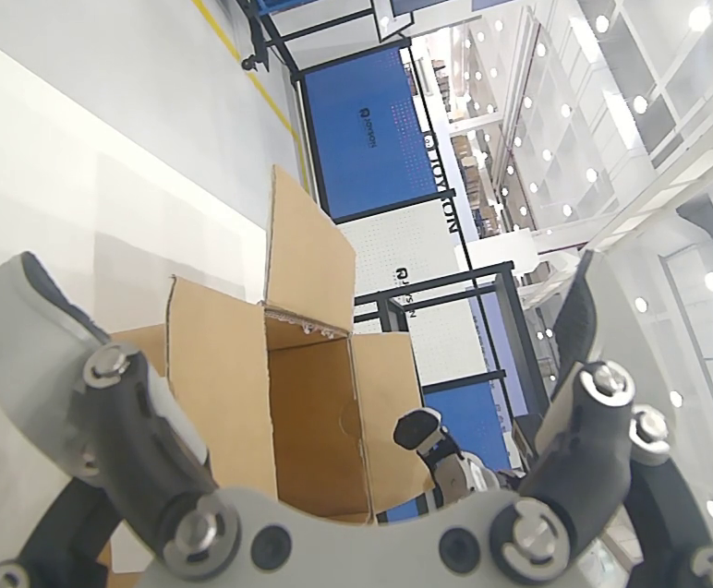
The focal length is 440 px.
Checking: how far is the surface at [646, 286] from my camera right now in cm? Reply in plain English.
Depth: 548.1 cm.
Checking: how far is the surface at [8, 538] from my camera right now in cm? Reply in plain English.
Depth: 28.2 cm.
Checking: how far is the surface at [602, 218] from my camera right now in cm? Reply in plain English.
Depth: 533.2 cm.
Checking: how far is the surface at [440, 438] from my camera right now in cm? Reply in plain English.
Depth: 54.2 cm.
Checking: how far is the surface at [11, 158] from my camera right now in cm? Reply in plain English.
Depth: 32.2 cm.
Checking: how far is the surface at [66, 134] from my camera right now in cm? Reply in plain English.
Depth: 38.1 cm.
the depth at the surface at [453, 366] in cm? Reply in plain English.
Depth: 327.6 cm.
